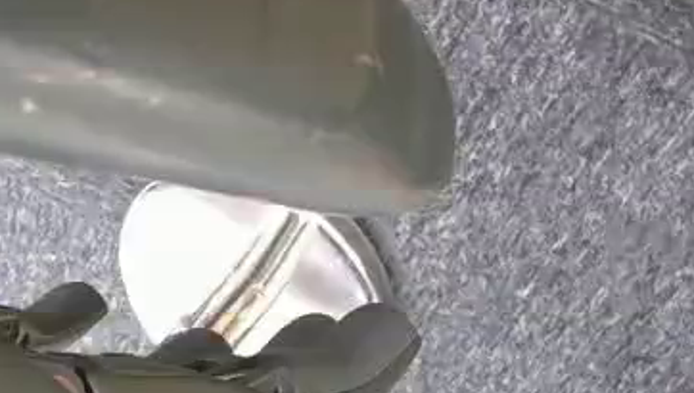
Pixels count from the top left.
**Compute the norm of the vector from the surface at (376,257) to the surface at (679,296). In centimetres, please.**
25.1 centimetres

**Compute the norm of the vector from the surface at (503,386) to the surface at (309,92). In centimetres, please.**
71.2 centimetres

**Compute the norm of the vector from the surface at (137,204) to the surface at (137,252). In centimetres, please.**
5.7 centimetres

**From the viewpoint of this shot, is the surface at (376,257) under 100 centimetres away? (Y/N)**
Y

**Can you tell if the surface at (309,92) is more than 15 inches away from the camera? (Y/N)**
N

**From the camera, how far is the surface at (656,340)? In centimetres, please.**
76.3 centimetres

